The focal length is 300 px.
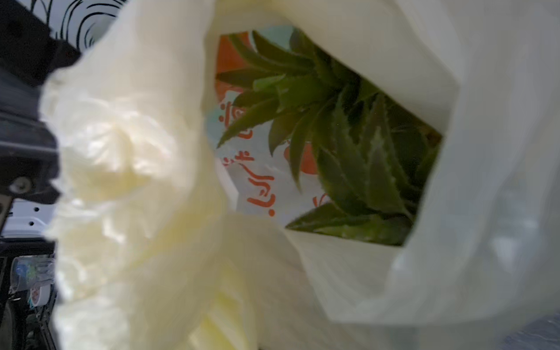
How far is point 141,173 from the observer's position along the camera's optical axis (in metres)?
0.050

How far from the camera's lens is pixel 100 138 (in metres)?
0.050

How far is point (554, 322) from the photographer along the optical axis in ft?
0.777

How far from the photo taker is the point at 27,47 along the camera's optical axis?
0.402 ft

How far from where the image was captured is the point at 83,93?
0.175 feet

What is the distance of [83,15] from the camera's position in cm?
58.7

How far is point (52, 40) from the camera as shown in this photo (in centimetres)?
13.0

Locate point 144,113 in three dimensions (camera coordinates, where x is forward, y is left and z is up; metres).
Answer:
(0.049, 0.023, 0.010)

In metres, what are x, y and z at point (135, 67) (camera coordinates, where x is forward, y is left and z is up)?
(0.050, 0.025, 0.017)

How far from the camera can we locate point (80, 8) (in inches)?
22.80

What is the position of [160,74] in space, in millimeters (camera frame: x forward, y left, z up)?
(50, 21, 16)

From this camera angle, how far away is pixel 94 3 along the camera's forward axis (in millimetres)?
596
